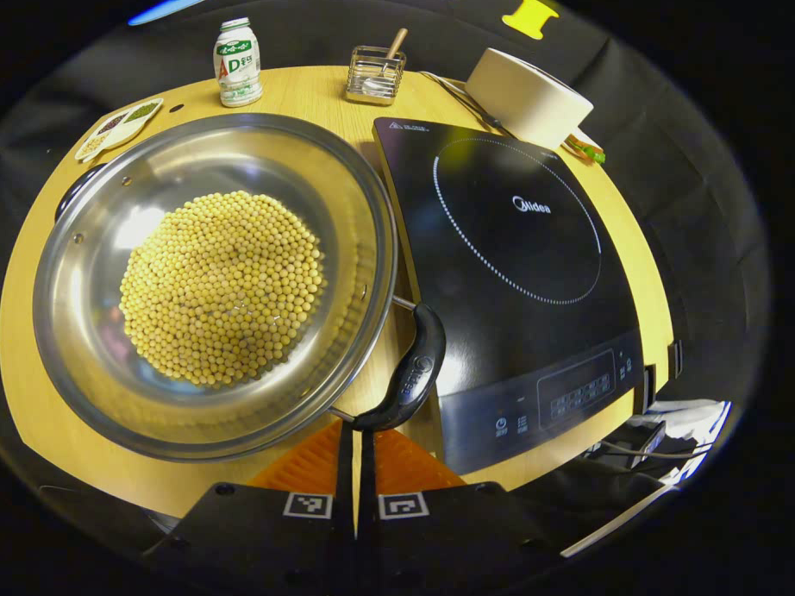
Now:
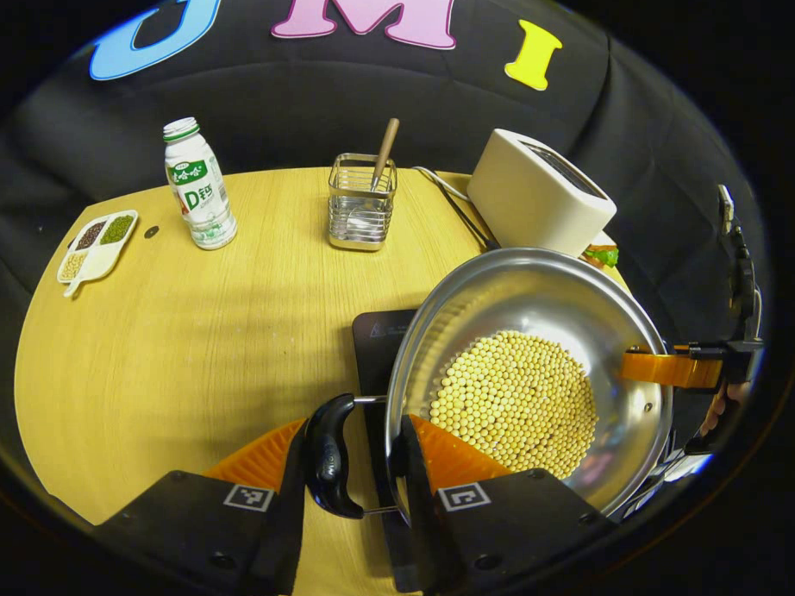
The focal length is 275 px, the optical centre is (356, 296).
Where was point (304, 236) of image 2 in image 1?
[323, 96]
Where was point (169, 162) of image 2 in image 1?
[220, 42]
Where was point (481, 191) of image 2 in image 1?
[476, 88]
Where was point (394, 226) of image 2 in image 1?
[401, 96]
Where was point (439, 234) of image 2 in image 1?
[440, 105]
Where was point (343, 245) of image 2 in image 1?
[359, 98]
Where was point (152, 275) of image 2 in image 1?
hidden
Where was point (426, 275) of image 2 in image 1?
hidden
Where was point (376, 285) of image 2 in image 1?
hidden
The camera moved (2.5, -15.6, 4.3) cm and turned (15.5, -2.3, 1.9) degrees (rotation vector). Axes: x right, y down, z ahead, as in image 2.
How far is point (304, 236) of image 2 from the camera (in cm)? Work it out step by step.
Same point in image 1: (323, 96)
Lens distortion: too large to triangulate
Depth by eye ≈ 36.4 cm
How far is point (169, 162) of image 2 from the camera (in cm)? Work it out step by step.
Same point in image 1: (220, 42)
Lens distortion: too large to triangulate
Depth by eye ≈ 21.6 cm
